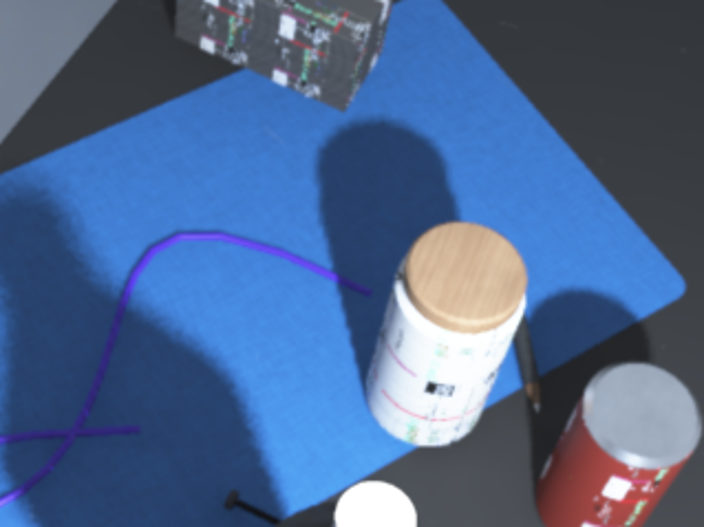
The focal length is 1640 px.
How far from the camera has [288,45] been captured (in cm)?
109.4

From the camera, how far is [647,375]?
894 millimetres

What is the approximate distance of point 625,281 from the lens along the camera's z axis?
1076 mm

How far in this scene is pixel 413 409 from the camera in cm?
95.0

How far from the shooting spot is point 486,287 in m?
0.88

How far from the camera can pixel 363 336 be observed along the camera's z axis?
1.03 m

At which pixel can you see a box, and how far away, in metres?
[283,7], 1.071 metres

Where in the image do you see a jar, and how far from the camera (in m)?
(446,331), 0.883 m

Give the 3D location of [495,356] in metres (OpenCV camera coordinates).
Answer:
(0.080, 0.051, 0.909)

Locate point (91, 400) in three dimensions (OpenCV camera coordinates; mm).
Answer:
(-154, 81, 972)

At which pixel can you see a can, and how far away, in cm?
(616, 455), 86.8 cm

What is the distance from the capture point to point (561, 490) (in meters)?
0.93

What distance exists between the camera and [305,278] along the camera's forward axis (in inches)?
41.11
